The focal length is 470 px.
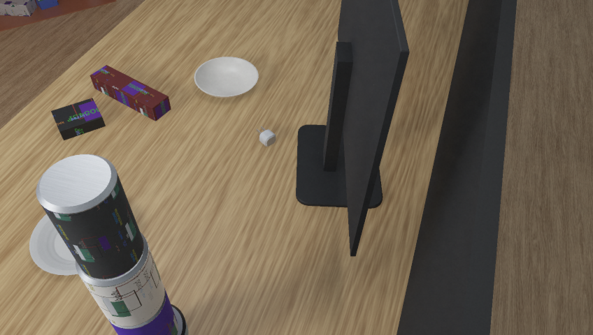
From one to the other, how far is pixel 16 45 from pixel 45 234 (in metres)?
1.877

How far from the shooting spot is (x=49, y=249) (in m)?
0.810

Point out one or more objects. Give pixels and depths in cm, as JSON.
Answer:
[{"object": "box", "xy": [77, 118], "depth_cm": 99.4}, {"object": "bowl", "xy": [226, 77], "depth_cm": 114.3}, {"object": "can", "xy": [91, 215], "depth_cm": 39.3}, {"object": "monitor", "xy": [356, 112], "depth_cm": 69.3}]

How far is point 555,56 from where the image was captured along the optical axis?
241.1 centimetres

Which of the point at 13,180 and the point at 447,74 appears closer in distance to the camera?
the point at 13,180

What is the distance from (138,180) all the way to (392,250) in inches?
20.02

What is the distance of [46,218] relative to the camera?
840mm

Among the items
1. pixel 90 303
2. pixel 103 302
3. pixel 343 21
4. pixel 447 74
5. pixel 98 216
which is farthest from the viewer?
pixel 447 74

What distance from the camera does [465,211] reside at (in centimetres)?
46.4

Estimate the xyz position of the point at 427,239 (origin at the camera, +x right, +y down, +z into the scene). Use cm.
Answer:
(19.8, 10.8, 70.5)

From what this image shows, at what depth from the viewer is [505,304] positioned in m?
1.497

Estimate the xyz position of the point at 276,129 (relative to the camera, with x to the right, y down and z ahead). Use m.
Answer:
(-0.044, -0.084, 1.037)

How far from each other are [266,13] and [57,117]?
0.643m

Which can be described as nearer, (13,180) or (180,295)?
(180,295)

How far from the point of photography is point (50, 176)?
40.2cm

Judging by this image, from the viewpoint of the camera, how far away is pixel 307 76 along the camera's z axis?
1164mm

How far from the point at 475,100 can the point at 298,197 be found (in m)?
0.391

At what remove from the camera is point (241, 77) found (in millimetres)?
1143
